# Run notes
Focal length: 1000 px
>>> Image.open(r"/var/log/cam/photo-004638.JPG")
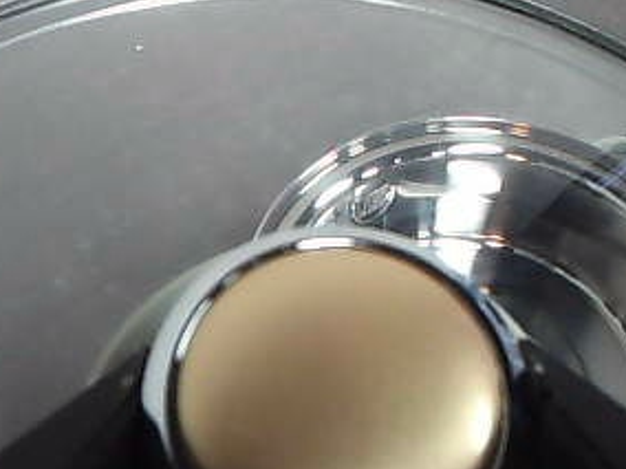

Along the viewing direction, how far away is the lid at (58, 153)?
70.1 cm.

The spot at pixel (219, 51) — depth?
75.3 cm.

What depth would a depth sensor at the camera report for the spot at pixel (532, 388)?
11.5 cm.

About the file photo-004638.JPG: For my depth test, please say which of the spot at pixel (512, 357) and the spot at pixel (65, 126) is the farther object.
The spot at pixel (65, 126).

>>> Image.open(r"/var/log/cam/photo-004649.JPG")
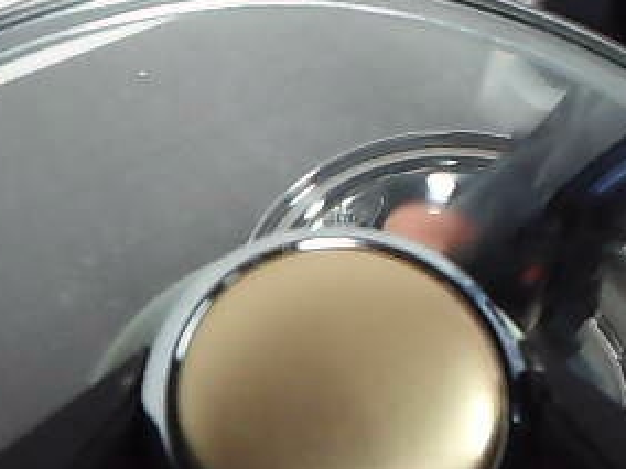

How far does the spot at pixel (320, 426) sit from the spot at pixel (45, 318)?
40.6 cm.

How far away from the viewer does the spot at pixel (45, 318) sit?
47.8 cm.

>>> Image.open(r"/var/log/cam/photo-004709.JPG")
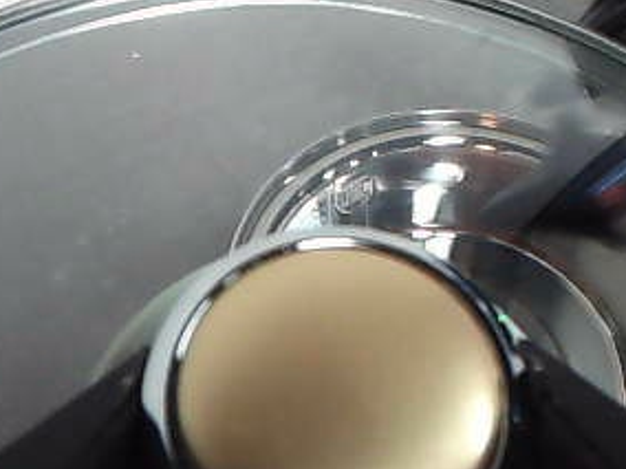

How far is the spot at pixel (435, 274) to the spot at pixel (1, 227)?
61.3 cm.

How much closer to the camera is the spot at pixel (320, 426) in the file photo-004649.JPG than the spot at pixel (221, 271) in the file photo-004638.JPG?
2.0 cm.

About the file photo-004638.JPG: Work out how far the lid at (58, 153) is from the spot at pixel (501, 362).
62.7 cm.

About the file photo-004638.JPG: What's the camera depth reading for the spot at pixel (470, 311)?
11.1 cm.

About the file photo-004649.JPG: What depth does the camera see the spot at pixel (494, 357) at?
9.7 cm.

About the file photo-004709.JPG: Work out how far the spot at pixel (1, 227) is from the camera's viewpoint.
68.6 cm.

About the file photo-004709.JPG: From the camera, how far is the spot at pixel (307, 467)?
10.4 cm.

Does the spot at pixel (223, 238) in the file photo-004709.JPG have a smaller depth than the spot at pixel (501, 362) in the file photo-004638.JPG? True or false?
False.

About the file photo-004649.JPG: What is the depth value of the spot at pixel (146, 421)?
9.6 cm.

